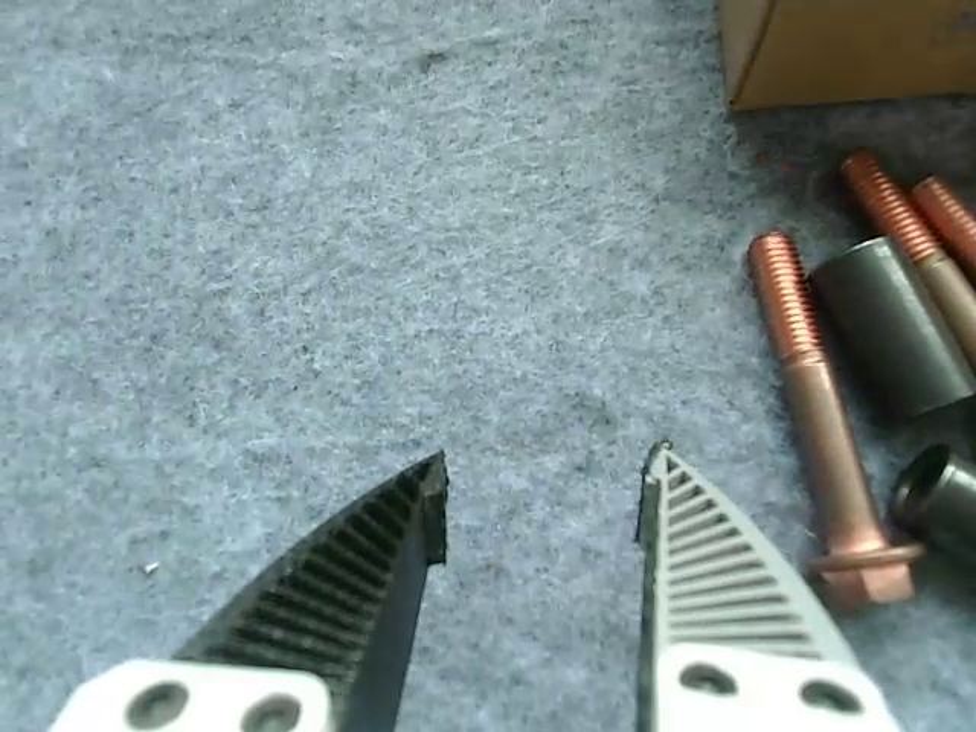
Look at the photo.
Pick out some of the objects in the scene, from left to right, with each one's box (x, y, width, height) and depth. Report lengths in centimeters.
1. cardboard box: [718, 0, 258, 110]; 13.5 cm
2. copper bolt: [749, 232, 172, 376]; 12.2 cm
3. dark metal cylinder: [810, 238, 166, 181]; 13.0 cm
4. copper bolt: [842, 149, 134, 220]; 14.3 cm
5. dark metal cylinder: [889, 445, 87, 116]; 12.1 cm
6. copper bolt: [912, 177, 64, 107]; 13.9 cm

